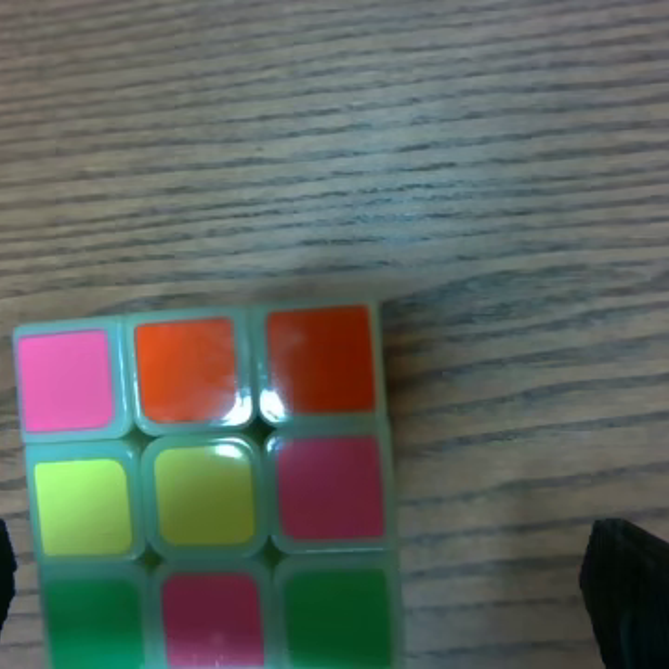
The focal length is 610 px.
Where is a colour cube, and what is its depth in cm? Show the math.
Pixel: (209, 448)
Opposite edges: (30, 503), (390, 482)
Size in the image = sqrt((390 - 30)^2 + (503 - 482)^2) = 361 px
True size: about 5.4 cm
Depth = focal length * true size / size in the image = 610 * 5.4 / 361 = 9.1 cm
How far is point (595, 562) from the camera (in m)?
0.092
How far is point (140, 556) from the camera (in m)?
0.089
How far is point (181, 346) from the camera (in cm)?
8.7
